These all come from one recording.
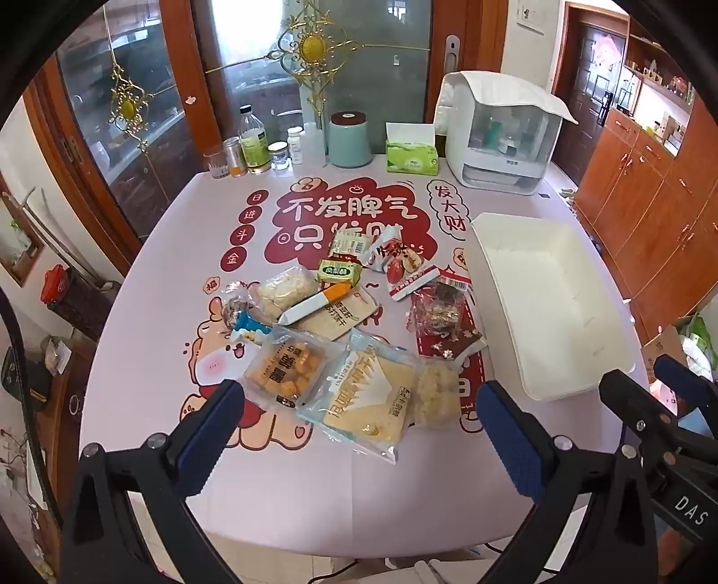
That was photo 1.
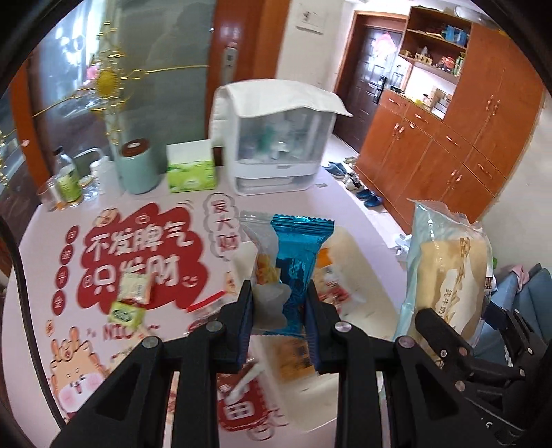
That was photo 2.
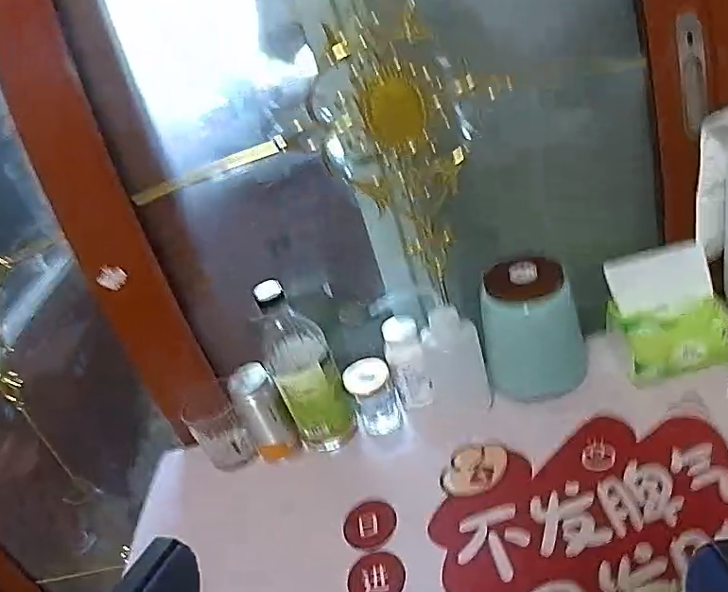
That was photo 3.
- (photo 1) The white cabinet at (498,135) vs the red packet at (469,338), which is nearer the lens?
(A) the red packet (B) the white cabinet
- (A)
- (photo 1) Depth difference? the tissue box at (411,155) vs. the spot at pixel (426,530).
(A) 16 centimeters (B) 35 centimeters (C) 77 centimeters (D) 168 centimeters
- (B)
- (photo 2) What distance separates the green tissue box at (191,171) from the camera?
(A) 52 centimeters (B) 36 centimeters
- (A)
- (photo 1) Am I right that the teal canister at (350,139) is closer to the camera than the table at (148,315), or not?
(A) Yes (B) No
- (B)
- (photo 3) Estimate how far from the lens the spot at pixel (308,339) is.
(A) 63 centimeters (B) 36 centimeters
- (A)
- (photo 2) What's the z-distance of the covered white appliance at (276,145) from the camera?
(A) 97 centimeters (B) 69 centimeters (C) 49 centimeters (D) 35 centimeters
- (C)
